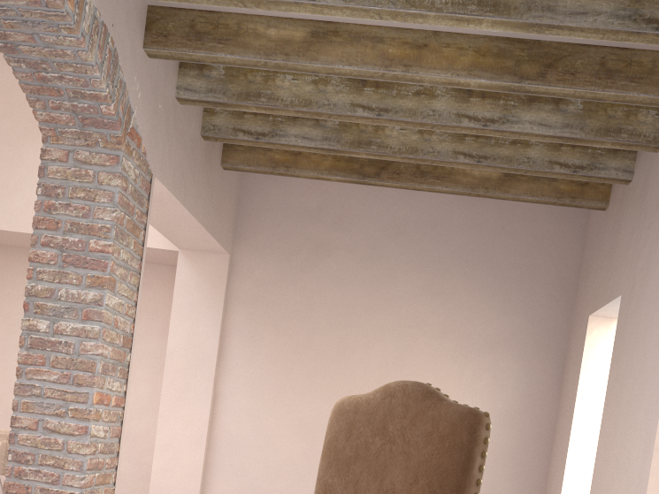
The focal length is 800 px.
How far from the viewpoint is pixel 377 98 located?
452cm

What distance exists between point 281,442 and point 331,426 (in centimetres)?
388

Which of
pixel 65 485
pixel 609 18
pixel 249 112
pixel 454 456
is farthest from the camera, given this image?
pixel 249 112

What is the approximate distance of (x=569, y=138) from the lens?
441cm

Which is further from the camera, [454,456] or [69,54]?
[69,54]

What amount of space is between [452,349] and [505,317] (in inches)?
17.3

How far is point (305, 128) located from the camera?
5.10 m

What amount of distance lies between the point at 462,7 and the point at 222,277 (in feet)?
10.3

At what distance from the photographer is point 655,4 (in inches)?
132

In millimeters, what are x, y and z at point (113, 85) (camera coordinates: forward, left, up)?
(3789, 933, 668)

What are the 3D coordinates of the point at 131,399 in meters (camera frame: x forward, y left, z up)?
(6.71, 1.68, -1.25)

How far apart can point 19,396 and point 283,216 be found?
9.46 ft

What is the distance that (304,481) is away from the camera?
18.9ft

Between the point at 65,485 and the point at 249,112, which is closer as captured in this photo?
the point at 65,485

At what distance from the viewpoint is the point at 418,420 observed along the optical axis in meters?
1.91

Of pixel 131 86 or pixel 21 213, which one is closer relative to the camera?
pixel 131 86

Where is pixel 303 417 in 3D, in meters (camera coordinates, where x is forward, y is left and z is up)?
(5.88, 0.19, -1.23)

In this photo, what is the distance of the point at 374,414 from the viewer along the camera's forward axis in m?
2.01

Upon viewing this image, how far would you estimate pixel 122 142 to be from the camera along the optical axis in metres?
3.93

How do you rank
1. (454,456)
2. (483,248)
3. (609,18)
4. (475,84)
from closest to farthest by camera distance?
(454,456)
(609,18)
(475,84)
(483,248)

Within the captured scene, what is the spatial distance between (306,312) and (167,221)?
128 cm

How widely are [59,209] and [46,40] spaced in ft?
2.45

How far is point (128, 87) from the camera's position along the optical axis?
156 inches
